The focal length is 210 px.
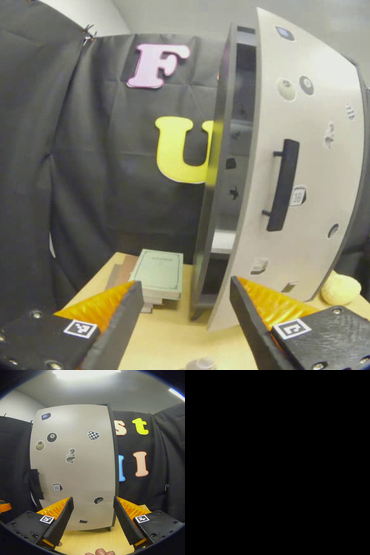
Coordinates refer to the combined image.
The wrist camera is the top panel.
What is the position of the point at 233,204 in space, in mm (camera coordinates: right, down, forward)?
(181, 82, 743)

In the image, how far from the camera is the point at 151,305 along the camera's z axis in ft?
1.855

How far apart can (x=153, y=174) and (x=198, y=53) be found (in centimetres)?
77.5

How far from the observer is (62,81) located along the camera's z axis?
0.779m

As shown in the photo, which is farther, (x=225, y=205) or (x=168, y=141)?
(x=168, y=141)

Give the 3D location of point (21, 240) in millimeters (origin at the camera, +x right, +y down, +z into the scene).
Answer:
(-741, 288, 661)

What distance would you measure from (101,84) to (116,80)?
8.1cm

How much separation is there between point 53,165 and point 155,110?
1.952 ft

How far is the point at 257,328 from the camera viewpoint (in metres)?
0.073

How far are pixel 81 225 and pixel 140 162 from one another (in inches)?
18.58

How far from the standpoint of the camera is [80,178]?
889 mm

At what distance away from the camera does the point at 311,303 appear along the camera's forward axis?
1.938 feet

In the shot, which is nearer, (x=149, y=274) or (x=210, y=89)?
(x=149, y=274)

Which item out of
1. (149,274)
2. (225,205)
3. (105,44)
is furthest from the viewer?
(105,44)

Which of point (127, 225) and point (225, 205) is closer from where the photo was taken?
point (225, 205)

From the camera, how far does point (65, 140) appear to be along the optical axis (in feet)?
2.813

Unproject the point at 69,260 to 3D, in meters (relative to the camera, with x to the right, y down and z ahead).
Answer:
(-0.648, 0.484, 0.931)

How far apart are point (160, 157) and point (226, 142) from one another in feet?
1.748

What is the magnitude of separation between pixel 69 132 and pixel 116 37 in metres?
0.703

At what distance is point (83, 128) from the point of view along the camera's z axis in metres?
0.862

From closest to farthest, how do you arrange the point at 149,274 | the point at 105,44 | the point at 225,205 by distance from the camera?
the point at 149,274 < the point at 225,205 < the point at 105,44

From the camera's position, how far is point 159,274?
65.3 cm

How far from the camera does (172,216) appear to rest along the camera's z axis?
0.934m
